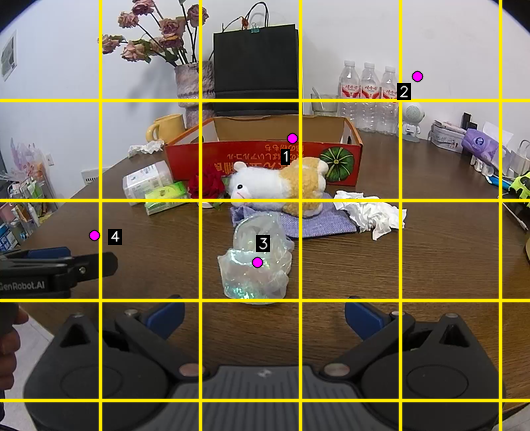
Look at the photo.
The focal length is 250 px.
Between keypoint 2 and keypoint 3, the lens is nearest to keypoint 3.
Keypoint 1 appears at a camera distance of 0.557 m.
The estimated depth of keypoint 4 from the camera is 0.316 m.
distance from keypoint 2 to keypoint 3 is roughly 0.808 m
